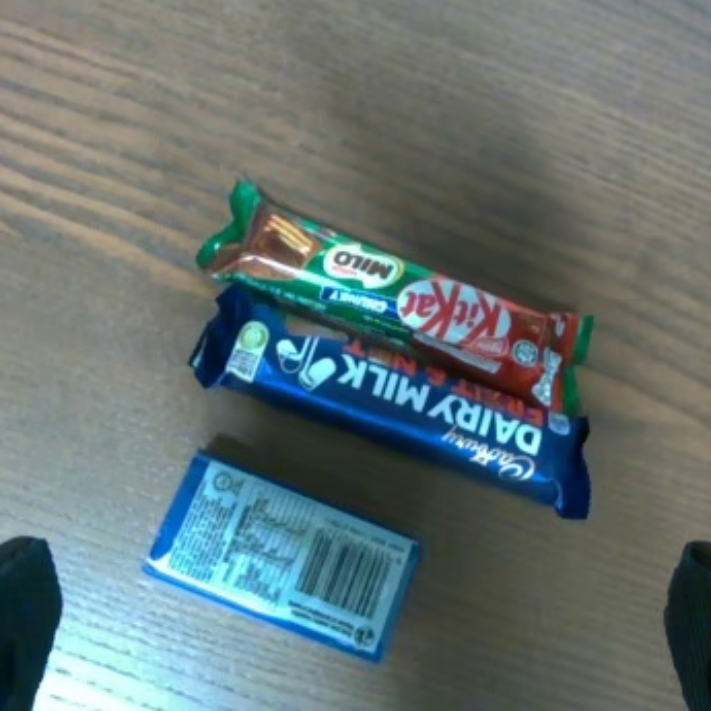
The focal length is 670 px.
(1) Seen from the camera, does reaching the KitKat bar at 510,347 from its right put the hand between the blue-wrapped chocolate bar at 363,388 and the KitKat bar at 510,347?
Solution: no
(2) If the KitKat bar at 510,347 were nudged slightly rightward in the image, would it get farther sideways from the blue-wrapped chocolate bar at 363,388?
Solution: yes
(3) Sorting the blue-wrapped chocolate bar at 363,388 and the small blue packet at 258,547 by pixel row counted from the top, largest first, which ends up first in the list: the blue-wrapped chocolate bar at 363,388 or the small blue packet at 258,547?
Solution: the small blue packet
